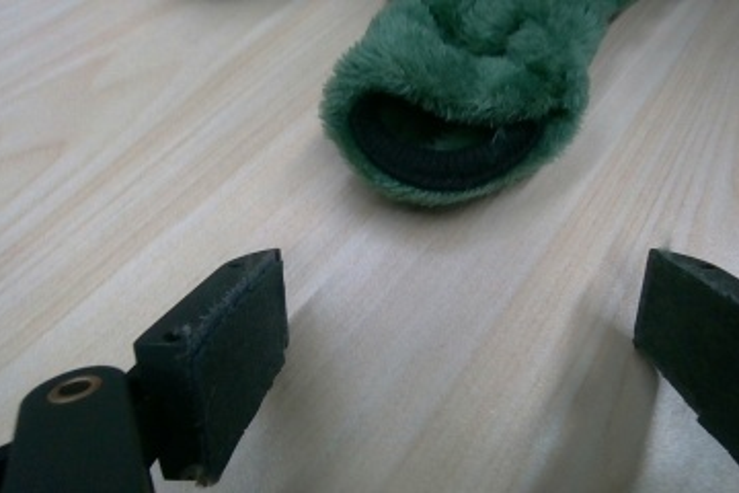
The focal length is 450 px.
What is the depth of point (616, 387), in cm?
9.8
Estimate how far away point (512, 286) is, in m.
0.109
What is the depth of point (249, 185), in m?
0.123
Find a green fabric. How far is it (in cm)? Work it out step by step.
Position in the image: (485, 60)
Edges: (323, 102), (586, 102)
Apparent size = 586 - 323 = 263 px
Actual size ≈ 6.1 cm
Distance = focal length × actual size / apparent size = 450 × 6.1 / 263 = 10.4 cm
